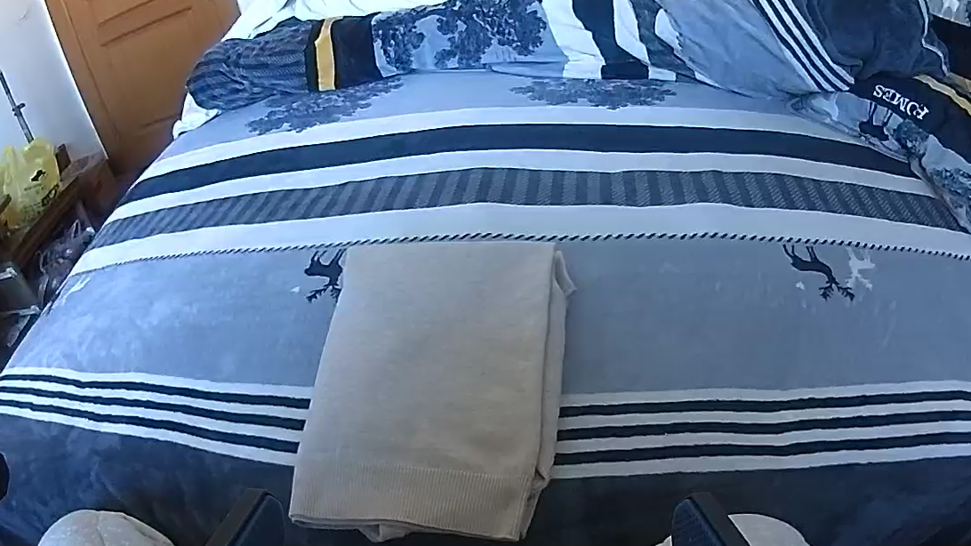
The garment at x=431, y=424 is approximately 22.6 cm in width.
